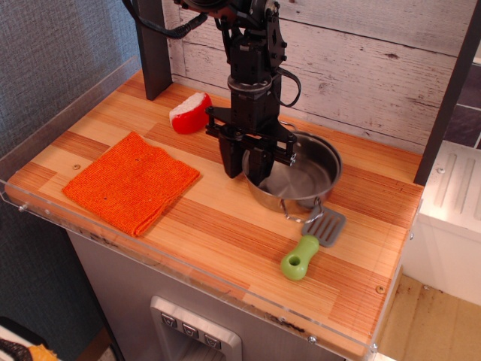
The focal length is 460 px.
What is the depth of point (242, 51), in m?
0.386
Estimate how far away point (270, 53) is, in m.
0.383
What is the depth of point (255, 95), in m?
0.404
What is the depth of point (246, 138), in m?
0.449
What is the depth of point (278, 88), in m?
0.433
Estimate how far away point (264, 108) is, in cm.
42.5
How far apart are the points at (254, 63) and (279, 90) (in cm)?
5.6
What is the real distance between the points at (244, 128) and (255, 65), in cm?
6.5
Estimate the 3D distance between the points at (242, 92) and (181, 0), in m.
0.102
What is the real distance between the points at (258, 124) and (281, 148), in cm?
3.2
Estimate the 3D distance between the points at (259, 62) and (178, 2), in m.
0.088
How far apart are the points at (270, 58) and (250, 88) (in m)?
0.031
